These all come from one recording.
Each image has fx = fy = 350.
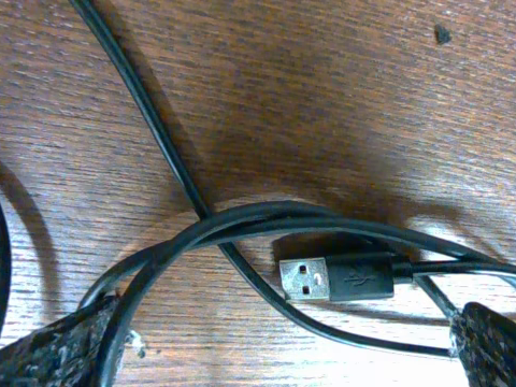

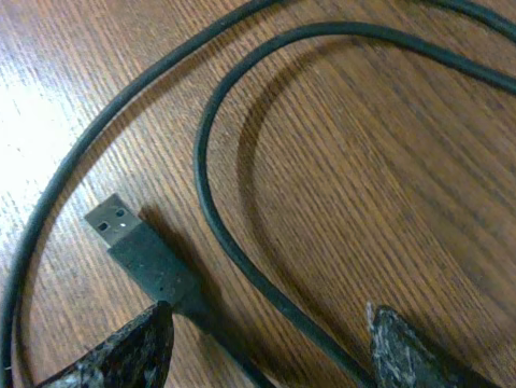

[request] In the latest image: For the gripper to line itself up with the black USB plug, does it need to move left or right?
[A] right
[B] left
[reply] B
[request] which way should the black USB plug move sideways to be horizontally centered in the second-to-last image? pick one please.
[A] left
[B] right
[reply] A
